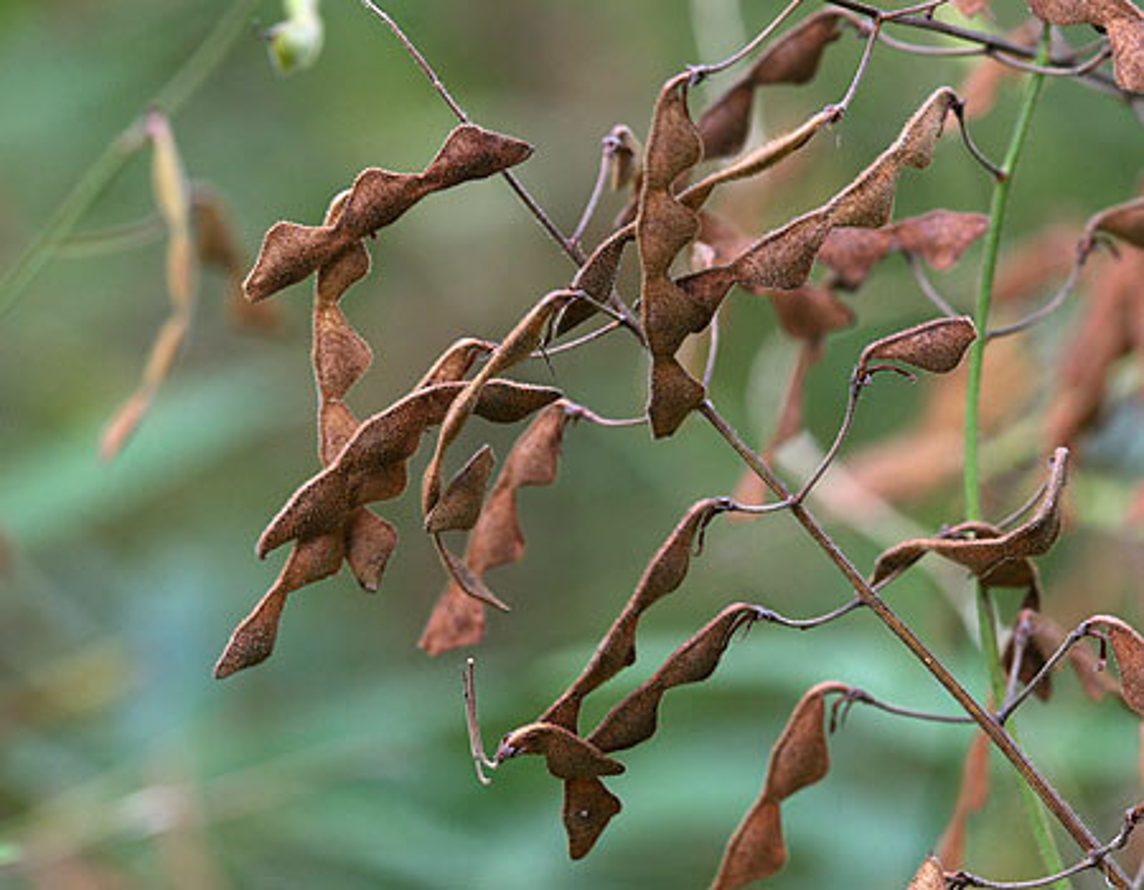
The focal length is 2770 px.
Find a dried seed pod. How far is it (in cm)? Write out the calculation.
Position in the image: (662, 253)
Opposite edges: (664, 436), (674, 77)
Apparent size = √((674 - 664)² + (436 - 77)²) = 359 px
Actual size ≈ 3.5 cm
Distance = focal length · actual size / apparent size = 2770 · 3.5 / 359 = 27.0 cm
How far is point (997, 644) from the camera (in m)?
0.31
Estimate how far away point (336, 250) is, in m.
0.29
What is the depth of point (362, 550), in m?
0.29
